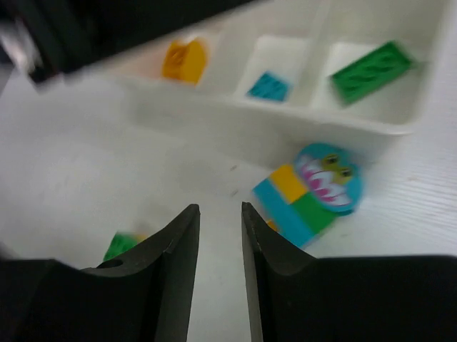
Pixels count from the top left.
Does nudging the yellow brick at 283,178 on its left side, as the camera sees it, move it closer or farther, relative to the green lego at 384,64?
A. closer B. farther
A. closer
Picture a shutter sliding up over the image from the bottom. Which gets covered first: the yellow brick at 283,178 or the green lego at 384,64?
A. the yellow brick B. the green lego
A. the yellow brick
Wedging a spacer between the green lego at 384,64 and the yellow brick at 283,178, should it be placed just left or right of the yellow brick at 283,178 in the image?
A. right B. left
A. right
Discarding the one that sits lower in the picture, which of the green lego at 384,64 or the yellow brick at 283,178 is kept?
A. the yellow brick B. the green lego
B. the green lego
